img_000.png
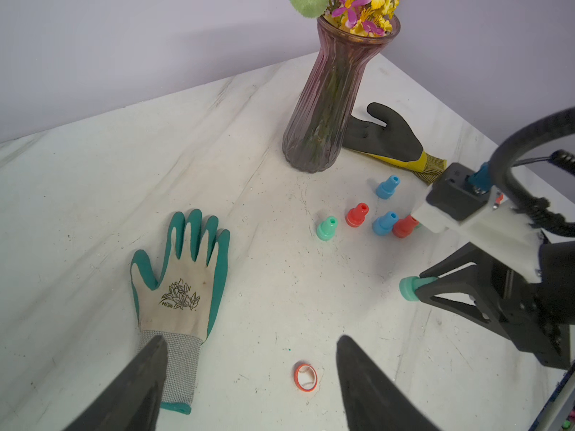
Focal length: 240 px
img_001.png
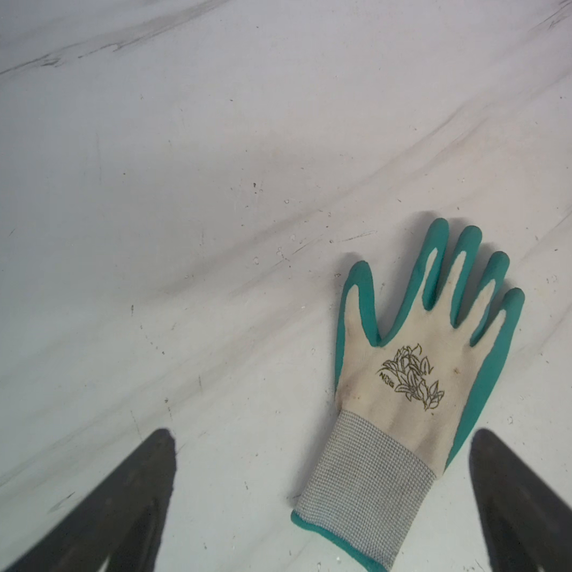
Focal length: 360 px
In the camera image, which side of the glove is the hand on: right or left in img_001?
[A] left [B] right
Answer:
[A] left
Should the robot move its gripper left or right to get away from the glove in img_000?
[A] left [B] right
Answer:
[B] right
